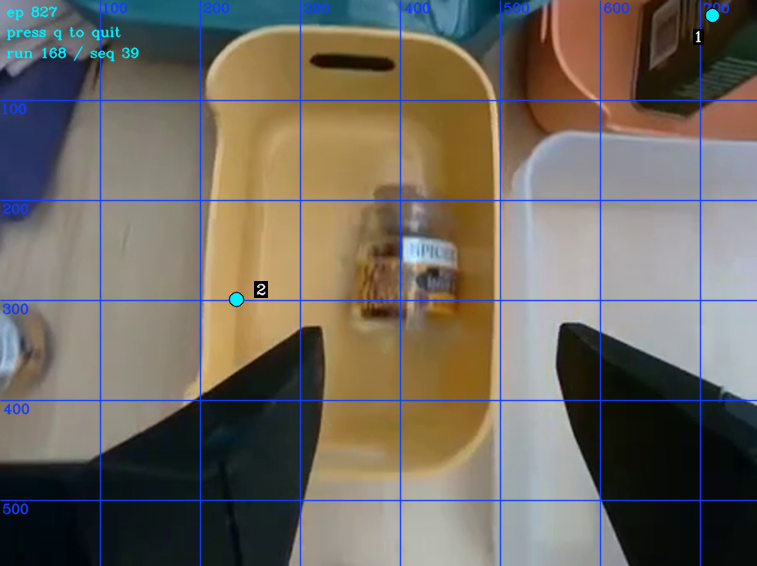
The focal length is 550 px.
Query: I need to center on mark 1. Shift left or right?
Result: right
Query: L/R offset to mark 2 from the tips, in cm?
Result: 7.2 centimetres left
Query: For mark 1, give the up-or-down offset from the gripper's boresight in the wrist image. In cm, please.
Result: 7.4 centimetres up
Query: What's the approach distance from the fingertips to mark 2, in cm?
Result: 11.1 centimetres
